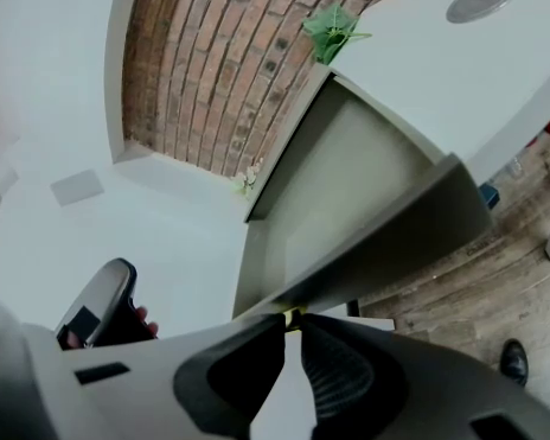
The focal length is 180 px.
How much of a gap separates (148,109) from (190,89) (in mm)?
224

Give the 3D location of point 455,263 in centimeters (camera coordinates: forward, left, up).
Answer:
(49.5, -71.3, -17.3)

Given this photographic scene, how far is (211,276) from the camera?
0.722 meters

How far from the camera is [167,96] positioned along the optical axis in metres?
0.569

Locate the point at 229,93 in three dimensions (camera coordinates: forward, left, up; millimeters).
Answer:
(553, 167, 444)

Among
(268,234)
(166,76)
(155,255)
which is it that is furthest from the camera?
(155,255)

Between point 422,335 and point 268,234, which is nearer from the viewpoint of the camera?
point 268,234

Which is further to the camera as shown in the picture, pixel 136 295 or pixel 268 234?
pixel 136 295

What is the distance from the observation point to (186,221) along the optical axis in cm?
77.0

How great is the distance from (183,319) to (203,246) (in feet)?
1.035

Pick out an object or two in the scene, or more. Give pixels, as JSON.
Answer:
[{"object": "small yellowish knob", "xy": [289, 317]}]

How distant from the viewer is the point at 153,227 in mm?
731

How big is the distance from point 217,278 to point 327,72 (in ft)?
2.511

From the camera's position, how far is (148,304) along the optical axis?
0.577 m

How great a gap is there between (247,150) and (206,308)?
66.1 cm

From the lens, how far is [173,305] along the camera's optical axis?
2.007 ft

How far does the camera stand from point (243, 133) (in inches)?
26.12

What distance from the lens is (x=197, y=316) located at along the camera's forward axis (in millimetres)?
625
